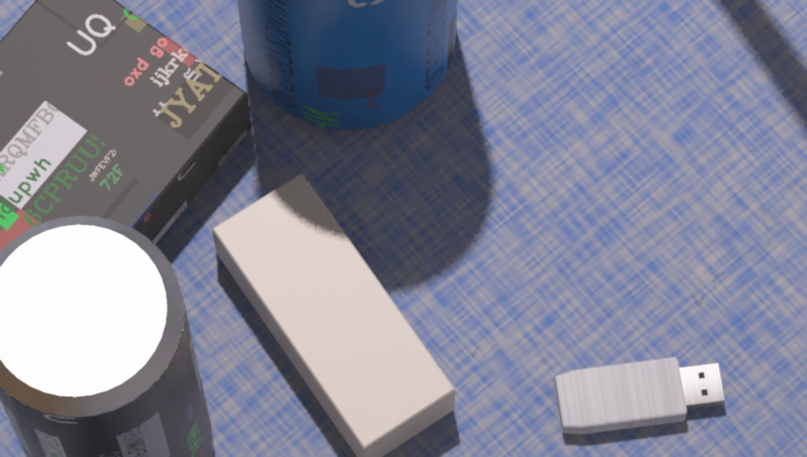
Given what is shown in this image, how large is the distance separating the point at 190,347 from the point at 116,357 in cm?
3.6

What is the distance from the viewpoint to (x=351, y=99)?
835mm

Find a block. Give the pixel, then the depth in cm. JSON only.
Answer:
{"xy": [333, 319], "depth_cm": 81.9}

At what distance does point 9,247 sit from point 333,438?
15.4cm

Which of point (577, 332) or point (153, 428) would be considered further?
point (577, 332)

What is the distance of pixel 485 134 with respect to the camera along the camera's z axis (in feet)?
2.831

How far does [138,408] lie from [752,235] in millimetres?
229

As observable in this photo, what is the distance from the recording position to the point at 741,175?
85.9 centimetres

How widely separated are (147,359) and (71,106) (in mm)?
157

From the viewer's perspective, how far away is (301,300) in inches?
32.33

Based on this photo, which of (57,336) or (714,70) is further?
(714,70)

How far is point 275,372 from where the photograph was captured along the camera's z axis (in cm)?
83.7

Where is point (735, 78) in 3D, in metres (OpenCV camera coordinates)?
(0.103, -0.046, 0.870)

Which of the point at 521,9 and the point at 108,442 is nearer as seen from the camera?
the point at 108,442

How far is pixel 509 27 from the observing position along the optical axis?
875 mm

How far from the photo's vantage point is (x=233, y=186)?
2.811ft

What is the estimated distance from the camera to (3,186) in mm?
825

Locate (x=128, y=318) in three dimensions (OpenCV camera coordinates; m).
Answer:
(-0.069, 0.022, 0.701)
